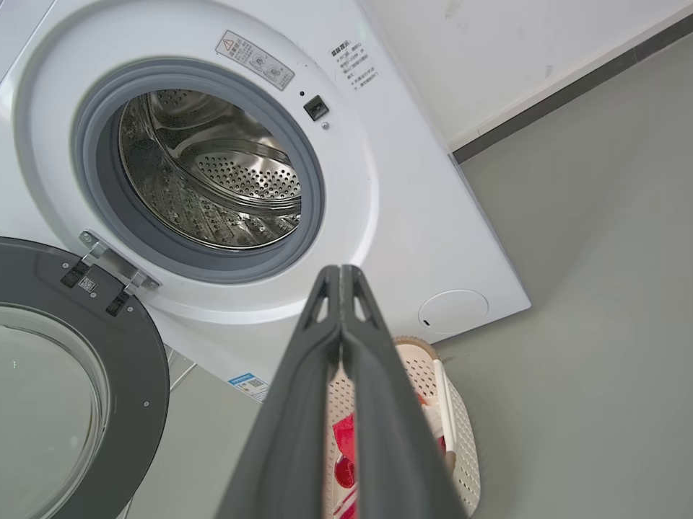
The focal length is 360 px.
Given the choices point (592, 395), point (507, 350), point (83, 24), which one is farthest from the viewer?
point (507, 350)

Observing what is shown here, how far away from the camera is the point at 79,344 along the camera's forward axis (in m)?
0.494

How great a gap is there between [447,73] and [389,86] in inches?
25.56

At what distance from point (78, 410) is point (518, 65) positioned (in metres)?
1.160

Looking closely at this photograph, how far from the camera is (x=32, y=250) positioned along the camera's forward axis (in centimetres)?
47.4

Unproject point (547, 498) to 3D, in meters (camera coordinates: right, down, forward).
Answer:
(0.254, 0.304, 0.452)

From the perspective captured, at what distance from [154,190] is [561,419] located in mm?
847

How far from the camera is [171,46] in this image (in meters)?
0.370

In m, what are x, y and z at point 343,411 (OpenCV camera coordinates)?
(-0.008, 0.272, 0.641)

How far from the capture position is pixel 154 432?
560 mm

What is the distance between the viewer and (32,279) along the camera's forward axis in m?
0.468

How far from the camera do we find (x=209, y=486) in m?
0.804

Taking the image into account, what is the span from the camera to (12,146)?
0.431m

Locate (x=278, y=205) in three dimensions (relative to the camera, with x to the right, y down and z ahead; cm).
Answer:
(-18.0, -14.3, 92.4)

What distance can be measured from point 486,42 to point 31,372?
1.110m

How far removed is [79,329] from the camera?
497 millimetres

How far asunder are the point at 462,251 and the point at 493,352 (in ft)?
0.712

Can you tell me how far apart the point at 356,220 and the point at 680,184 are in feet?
1.898

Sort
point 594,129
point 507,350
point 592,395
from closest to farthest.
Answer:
point 592,395 → point 507,350 → point 594,129

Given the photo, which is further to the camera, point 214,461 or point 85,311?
point 214,461

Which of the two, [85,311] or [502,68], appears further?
[502,68]

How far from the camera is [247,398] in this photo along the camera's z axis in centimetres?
93.4

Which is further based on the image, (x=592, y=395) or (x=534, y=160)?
(x=534, y=160)
